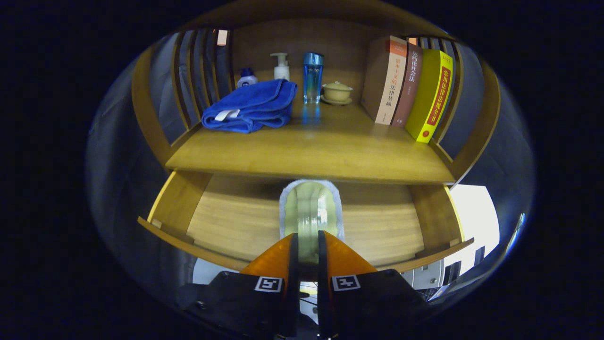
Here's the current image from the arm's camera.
> Range to the white pump bottle at pixel (281, 66)?
32.4 centimetres.
> Range to the spot at pixel (307, 173)?
19.7 centimetres.
> Range to the open drawer at pixel (236, 221)?
27.5 centimetres.
> Range to the folded blue towel at pixel (250, 106)?
24.7 centimetres.
> Range to the small lidded cup at pixel (337, 91)?
34.1 centimetres.
> Range to the wooden countertop at pixel (311, 151)?
22.9 centimetres.
